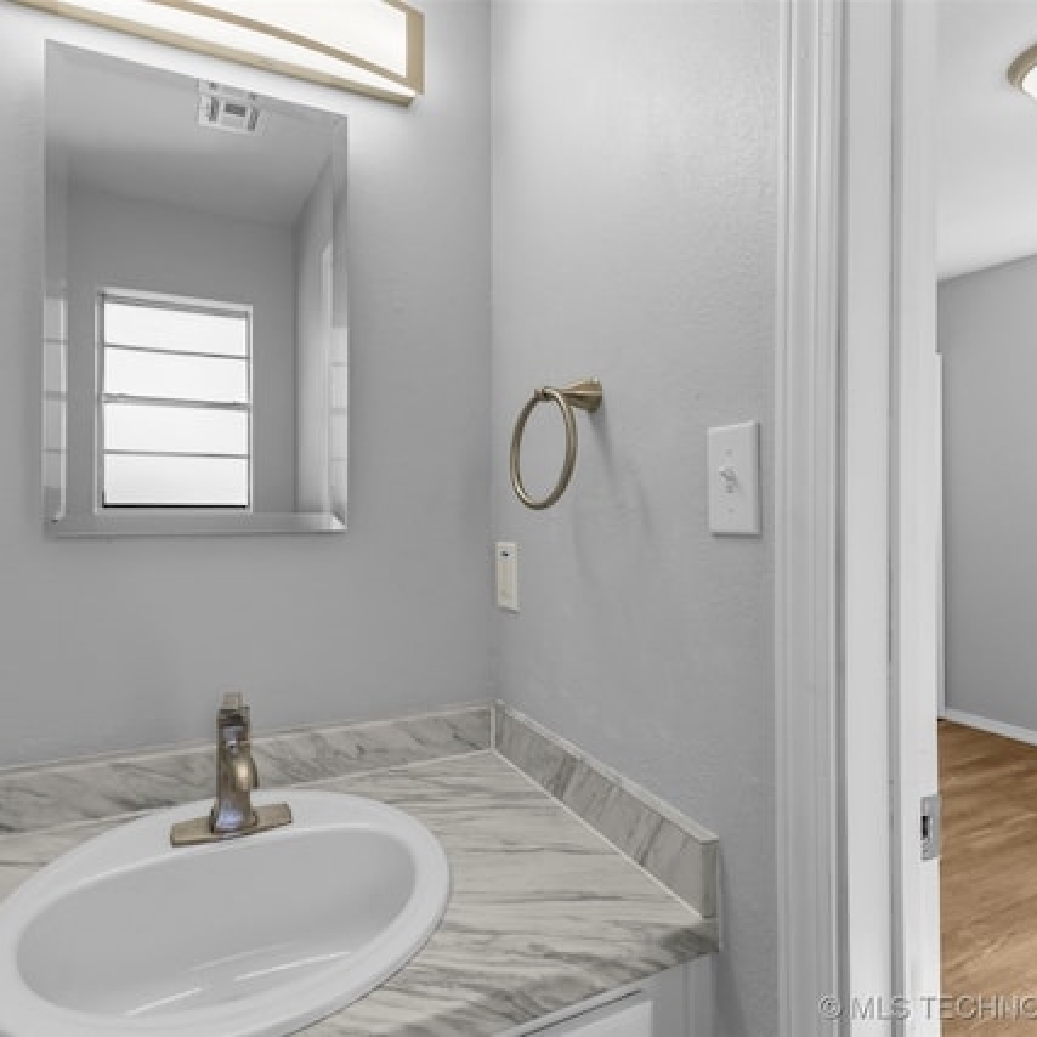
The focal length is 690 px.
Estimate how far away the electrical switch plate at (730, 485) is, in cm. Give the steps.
Opposite edges: (734, 423), (733, 536)
True size ≈ 11.1 cm
Size in pixels = sqrt((734 - 733)^2 + (536 - 423)^2) = 113 px
Depth = focal length * true size / size in pixels = 690 * 11.1 / 113 = 67.8 cm
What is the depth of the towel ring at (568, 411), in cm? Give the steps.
Opposite edges: (587, 379), (534, 511)
True size ≈ 18.6 cm
Size in pixels = sqrt((587 - 534)^2 + (511 - 379)^2) = 142 px
Depth = focal length * true size / size in pixels = 690 * 18.6 / 142 = 90.4 cm
